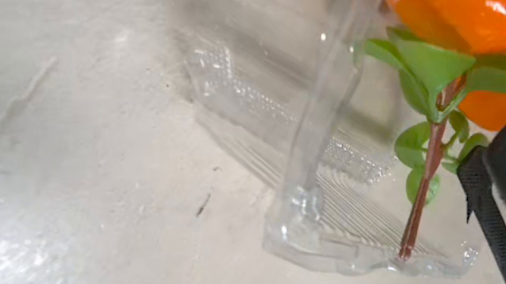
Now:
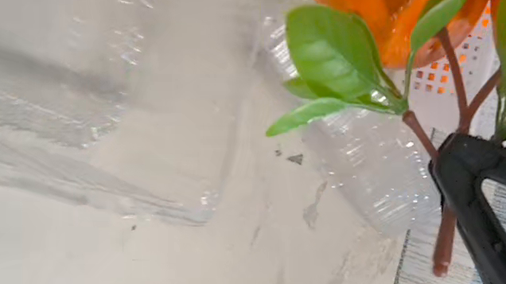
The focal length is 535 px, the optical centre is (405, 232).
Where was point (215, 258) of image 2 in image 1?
[406, 272]
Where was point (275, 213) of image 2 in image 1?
[453, 240]
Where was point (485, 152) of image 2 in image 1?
moved
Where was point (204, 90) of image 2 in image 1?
hidden
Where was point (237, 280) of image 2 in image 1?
out of view
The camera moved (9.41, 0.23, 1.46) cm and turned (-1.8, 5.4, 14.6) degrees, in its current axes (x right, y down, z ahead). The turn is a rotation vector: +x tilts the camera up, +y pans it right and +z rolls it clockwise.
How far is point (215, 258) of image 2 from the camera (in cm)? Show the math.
In image 1: (406, 272)
Lens distortion: small
With the camera's turn undone = (406, 272) rotated by (1.8, -5.4, -14.6) degrees = (364, 260)
Shift in x = 364 - 215 = 149 px
Pixels from centre = 364 - 405 = -41 px
Depth = (focal length · move right - pixels from centre · move ahead) / shift = (535 · 9.41 - (-41) · 1.46) / 149 = (5034.35 - (-59.86)) / 149 = 5094.21 / 149 = 34.2 cm
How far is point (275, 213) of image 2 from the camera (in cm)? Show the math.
In image 1: (453, 240)
Lens distortion: small
With the camera's turn undone = (453, 240) rotated by (1.8, -5.4, -14.6) degrees = (401, 217)
Shift in x = 401 - 275 = 126 px
Pixels from centre = 401 - 405 = -4 px
Depth = (focal length · move right - pixels from centre · move ahead) / shift = (535 · 9.41 - (-4) · 1.46) / 126 = (5034.35 - (-5.84)) / 126 = 5040.19 / 126 = 40.0 cm
